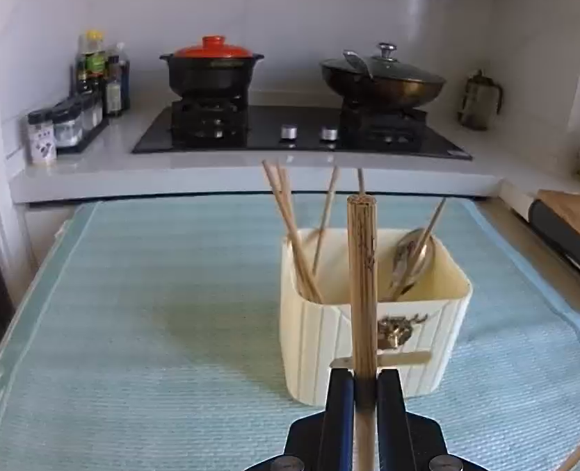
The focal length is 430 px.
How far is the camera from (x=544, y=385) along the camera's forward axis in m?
0.40

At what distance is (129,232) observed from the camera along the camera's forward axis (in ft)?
2.17

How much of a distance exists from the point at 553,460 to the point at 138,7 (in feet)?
4.46

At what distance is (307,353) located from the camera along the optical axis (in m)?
0.35

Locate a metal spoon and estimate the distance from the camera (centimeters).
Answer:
(413,251), 43.1 centimeters

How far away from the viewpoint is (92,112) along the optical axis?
934 millimetres

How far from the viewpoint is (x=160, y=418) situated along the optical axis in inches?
14.26

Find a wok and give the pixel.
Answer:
(385,81)

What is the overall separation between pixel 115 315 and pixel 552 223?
71.2 cm

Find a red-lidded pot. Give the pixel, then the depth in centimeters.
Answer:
(211, 64), 88.4 centimeters

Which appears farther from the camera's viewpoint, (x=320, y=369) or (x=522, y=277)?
(x=522, y=277)

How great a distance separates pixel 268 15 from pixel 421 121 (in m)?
0.56

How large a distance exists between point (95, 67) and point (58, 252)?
0.65 m

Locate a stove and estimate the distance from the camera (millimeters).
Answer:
(295, 133), 885 millimeters

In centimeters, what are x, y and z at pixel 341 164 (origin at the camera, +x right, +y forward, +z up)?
(9.5, 79.8, 13.3)

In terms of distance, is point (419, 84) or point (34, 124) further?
point (419, 84)

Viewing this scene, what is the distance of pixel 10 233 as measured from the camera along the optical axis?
2.357 feet

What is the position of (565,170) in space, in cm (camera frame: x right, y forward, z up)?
(69.2, 92.6, 18.3)

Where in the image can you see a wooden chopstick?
[362, 265]

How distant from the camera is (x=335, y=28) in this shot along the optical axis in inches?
46.54

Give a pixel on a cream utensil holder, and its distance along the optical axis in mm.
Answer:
[434,328], 344 mm

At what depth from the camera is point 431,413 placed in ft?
1.23

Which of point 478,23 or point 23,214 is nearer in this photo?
point 23,214
